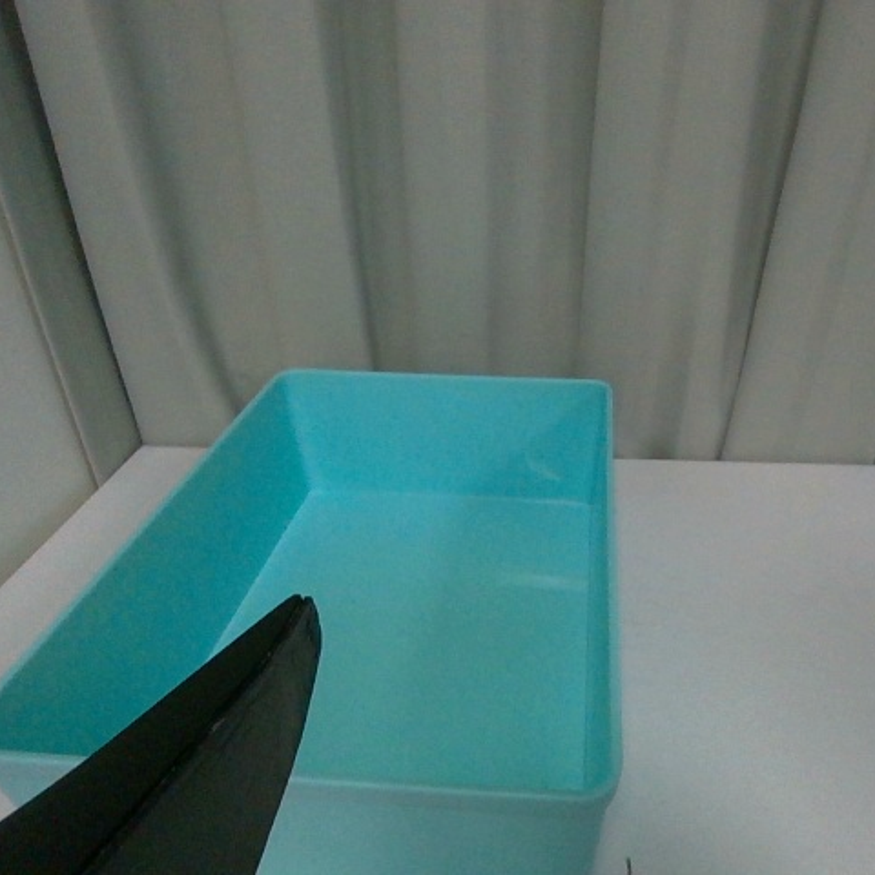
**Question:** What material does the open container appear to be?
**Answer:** Smooth, probably molded plastic

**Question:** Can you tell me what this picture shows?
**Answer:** An empty turquoise bin sits on a white surface in front of pale grey curtains, with a dark gripper finger reaching in from the lower left.

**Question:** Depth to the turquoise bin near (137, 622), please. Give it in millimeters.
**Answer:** around 354 millimeters

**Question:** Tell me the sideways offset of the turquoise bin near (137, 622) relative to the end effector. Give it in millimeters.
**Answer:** left by 204 millimeters

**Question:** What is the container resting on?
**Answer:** The container is resting on a flat white surface.

